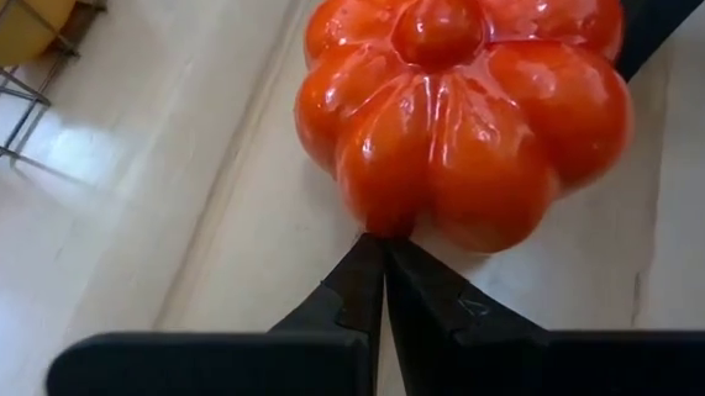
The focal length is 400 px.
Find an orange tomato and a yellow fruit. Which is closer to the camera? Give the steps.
Orange tomato: pixel (463, 114), depth ≈ 8.2 cm
Yellow fruit: pixel (21, 38), depth ≈ 15.4 cm
Comparison: 8.2 < 15.4
Closer to the camera: orange tomato
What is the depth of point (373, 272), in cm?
8.0
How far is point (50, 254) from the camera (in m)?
0.15
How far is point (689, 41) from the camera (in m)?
0.14
